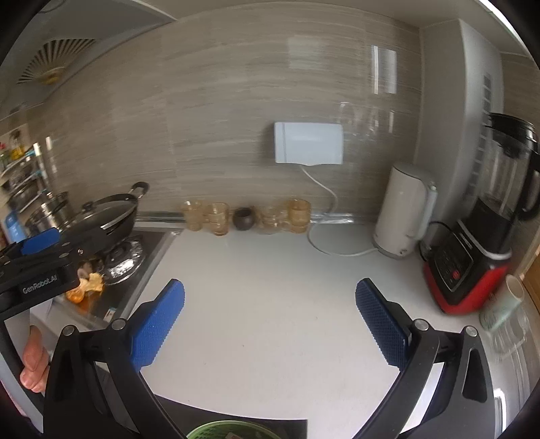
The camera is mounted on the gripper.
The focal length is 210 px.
1. camera to the kettle located at 402,216 distance pls
Reply in plain English.
47.1 cm or so.
2. Compute the depth of the white counter located at 270,270 in camera coordinates. Reply in plain English.
Approximately 52.8 cm.
3. The point at 124,159 is further than the point at 250,388 by how much? Reply in plain English.
About 34.3 cm.
4. Could you tell me how far apart the kettle located at 402,216 and the white counter located at 270,270 really are? Reply in plain English.
It's about 38.0 cm.
5. Check if the point at 195,328 is closer to camera than the point at 267,204.
yes
6. How far is it from the point at 250,388 over to the point at 267,365? Reply in plain English.
Roughly 5.7 cm.
